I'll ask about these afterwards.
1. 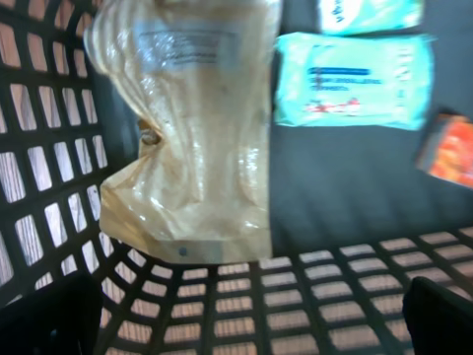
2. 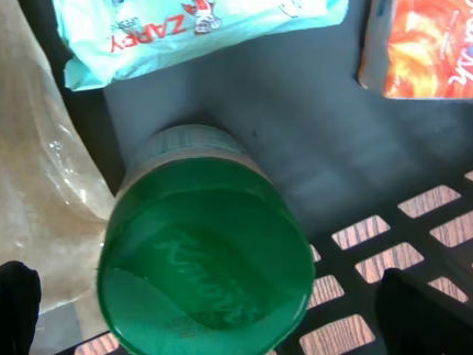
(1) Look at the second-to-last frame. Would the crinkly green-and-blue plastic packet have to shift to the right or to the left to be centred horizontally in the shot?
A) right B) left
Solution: B
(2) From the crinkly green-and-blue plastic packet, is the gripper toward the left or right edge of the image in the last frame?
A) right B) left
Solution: A
